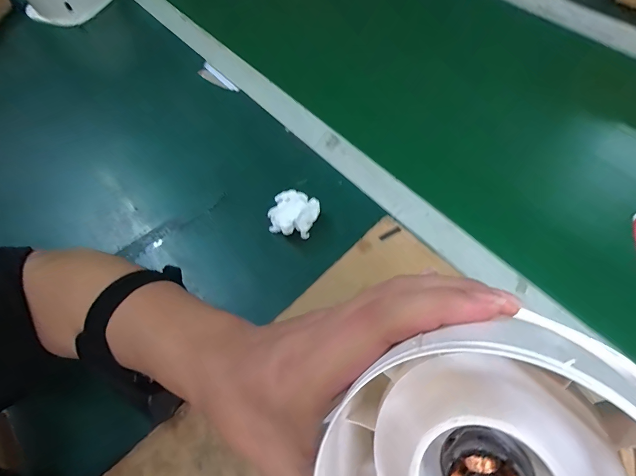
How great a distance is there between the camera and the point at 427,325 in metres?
0.133

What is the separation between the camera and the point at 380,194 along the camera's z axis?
0.400 meters

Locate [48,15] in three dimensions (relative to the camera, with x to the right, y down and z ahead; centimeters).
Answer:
(-55.0, -45.4, 70.9)

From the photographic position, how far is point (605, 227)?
609 millimetres

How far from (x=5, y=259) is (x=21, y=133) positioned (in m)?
0.478

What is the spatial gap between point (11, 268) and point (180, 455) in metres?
0.193

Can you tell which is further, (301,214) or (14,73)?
(14,73)

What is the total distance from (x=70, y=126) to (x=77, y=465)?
0.566 m

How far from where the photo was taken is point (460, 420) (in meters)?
0.133

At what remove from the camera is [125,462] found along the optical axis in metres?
0.281

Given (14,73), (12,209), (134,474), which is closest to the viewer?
(134,474)

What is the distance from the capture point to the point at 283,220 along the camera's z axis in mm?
357

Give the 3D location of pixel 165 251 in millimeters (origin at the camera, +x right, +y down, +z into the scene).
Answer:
(-169, 15, 385)

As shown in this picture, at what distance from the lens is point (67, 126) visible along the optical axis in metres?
0.623

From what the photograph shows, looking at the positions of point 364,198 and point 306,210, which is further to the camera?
point 364,198

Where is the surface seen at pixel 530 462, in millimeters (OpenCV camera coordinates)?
(86, 91, 140)

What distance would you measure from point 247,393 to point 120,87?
784 millimetres

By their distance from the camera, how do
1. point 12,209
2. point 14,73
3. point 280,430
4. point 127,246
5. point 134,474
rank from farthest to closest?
point 14,73 > point 12,209 > point 127,246 > point 134,474 > point 280,430

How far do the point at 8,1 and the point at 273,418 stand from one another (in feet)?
3.145

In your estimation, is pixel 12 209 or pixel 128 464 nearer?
pixel 128 464

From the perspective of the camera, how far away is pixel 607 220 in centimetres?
60.0

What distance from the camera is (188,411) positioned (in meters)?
0.298

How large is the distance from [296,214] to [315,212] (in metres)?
0.022
